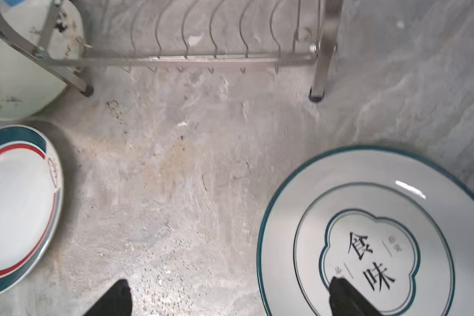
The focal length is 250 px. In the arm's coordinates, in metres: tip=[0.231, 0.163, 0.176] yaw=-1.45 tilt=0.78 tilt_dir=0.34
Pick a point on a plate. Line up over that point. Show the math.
Plate: at (371, 217)
Where the gripper would land: (261, 253)
Gap right in the picture ≈ 0.105 m
Gap up in the picture ≈ 0.031 m
Picture right, in the arm's axes = (cos(yaw), sin(yaw)) = (cos(-1.45), sin(-1.45)) = (0.121, -0.993)
Picture up, in the arm's axes = (-sin(yaw), cos(yaw)) = (0.993, 0.121)
Move = gap right × picture right + gap up × picture up = 0.105 × (0.121, -0.993) + 0.031 × (0.993, 0.121) = (0.043, -0.101) m
Target = tip + move = (0.231, 0.163) + (0.043, -0.101) = (0.274, 0.062) m
Length of the move = √(0.043² + (-0.101)²) = 0.110 m
Lined up before moving (within 0.02 m)? 0.110 ≥ 0.02, so no
